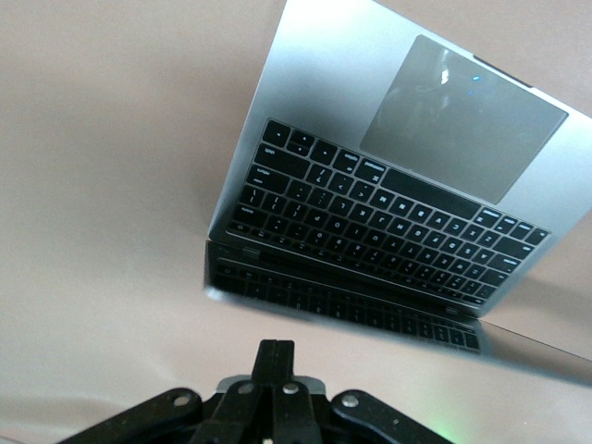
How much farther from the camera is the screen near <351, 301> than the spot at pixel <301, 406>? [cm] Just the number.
21.3
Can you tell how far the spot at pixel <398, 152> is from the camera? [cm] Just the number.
27.4
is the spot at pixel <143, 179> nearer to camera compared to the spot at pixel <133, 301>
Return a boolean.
true
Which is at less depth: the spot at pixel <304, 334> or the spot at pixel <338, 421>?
spot at pixel <338, 421>
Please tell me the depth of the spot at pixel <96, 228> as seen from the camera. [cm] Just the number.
30.2
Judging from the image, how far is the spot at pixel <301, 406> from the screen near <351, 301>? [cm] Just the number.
21.8
